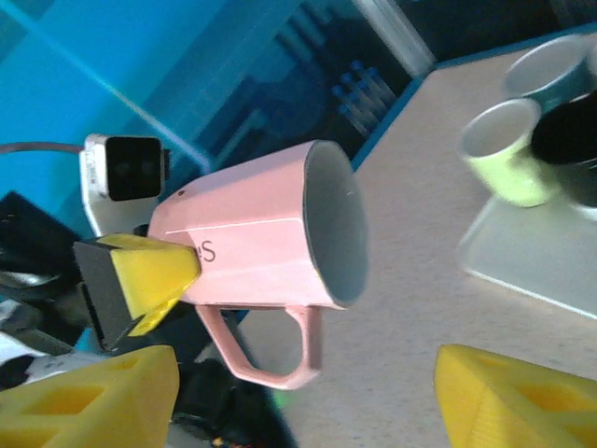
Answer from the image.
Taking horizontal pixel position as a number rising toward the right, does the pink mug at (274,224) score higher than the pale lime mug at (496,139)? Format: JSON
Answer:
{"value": "no"}
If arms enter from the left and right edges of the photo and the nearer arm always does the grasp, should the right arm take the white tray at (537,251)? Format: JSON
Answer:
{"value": "yes"}
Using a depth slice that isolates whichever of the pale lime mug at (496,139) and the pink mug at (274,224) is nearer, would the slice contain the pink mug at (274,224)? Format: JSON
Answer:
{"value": "yes"}
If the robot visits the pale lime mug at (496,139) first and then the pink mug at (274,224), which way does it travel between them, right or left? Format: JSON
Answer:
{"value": "left"}
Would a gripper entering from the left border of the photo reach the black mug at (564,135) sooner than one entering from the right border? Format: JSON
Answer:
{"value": "no"}
